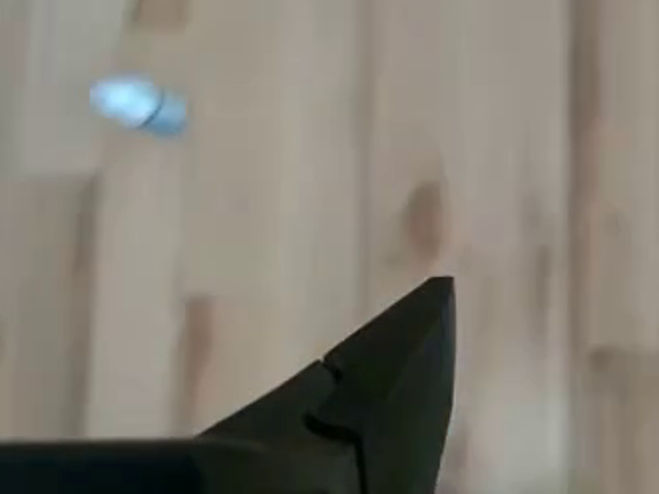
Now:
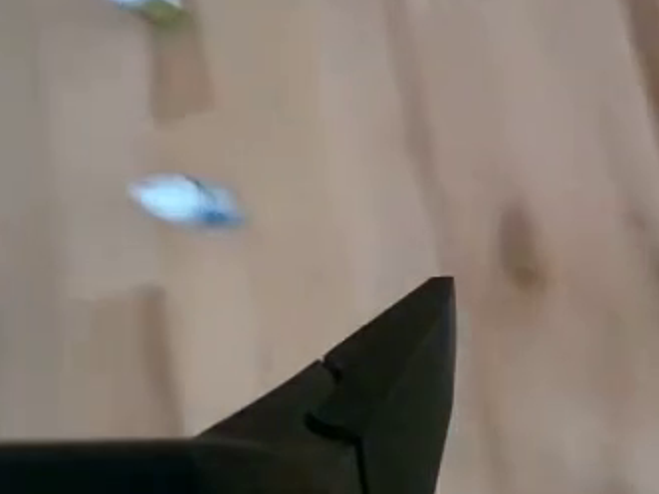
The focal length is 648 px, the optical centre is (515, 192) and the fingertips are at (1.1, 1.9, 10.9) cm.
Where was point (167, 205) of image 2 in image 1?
[120, 105]
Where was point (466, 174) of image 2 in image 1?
[397, 141]
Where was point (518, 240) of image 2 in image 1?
[427, 210]
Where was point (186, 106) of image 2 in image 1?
[161, 20]
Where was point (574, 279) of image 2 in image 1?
[465, 256]
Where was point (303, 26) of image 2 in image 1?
out of view
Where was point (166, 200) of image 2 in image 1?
[121, 100]
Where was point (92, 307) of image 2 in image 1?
[31, 184]
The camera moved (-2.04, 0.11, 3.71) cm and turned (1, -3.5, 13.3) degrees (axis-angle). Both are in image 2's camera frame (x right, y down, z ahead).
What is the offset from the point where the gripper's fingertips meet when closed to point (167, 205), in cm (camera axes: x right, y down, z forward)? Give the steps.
In image 1: (120, 105)
Lens distortion: small
Without the rotation = (120, 105) rotated by (-1, 3.5, -13.3) degrees = (165, 205)
Shift in x = 165 - 167 = -2 px, too small to triangulate
Estimated depth ≈ 24.3 cm
Right of the camera ≈ -13.2 cm
Down from the camera ≈ 0.5 cm
From the fingertips = (right, down, depth) - fingertips = (-13.2, 0.5, 24.3) - (1.1, 1.9, 10.9) = (-14.3, -1.4, 13.4) cm
Between the fingers? no
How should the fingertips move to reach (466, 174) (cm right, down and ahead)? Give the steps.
In image 1: (397, 141)
Lens distortion: small
Without the rotation = (397, 141) rotated by (-1, 3.5, -13.3) degrees = (430, 176)
Shift in x = 430 - 466 = -36 px
Pixels from centre = 430 - 515 = -85 px
Depth = (focal length · move right - pixels from centre · move ahead) / shift = (648 · (-2.04) - (-85) · 3.71) / (-36) = (-1321.92 - (-315.35)) / (-36) = -1006.57 / (-36) = 28.0 cm
Right of the camera = (x - centre x) · depth / focal length = (466 - 515) · 28.0 / 648 = -2.1 cm
Down from the camera = (y - centre y) · depth / focal length = (174 - 192) · 28.0 / 648 = -0.8 cm
From the fingertips = (right, down, depth) - fingertips = (-2.1, -0.8, 28.0) - (1.1, 1.9, 10.9) = (-3.2, -2.7, 17.1) cm
Between the fingers? no
